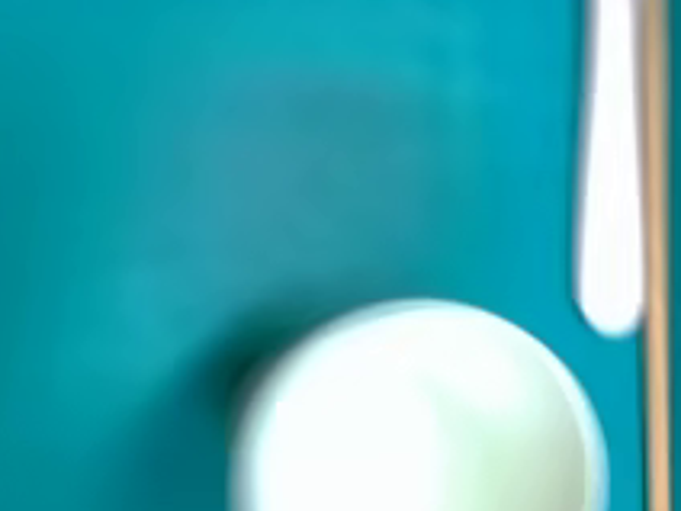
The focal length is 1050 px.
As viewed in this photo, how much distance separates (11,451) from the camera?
27.8 centimetres

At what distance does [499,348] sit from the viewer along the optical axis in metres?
0.225

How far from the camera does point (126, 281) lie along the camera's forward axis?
0.285m

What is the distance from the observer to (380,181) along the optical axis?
0.301 m

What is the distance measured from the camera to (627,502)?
317mm

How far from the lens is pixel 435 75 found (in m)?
0.305

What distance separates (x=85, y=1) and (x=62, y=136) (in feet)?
0.110

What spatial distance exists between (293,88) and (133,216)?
0.054 meters

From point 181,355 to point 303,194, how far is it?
0.053 meters

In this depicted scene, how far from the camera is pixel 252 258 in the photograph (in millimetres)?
292

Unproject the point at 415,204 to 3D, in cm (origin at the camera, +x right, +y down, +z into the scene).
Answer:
(2.2, -1.4, 30.3)

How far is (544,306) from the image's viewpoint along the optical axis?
1.022 feet

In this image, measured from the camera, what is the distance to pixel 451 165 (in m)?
0.306

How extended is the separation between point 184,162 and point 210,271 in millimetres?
29

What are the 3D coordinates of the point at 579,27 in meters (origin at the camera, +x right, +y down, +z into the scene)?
(0.072, -0.069, 0.315)

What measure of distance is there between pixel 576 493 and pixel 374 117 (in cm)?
12.6

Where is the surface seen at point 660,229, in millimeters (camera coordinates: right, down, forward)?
(98, -9, 314)

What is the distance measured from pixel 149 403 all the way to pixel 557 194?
129mm
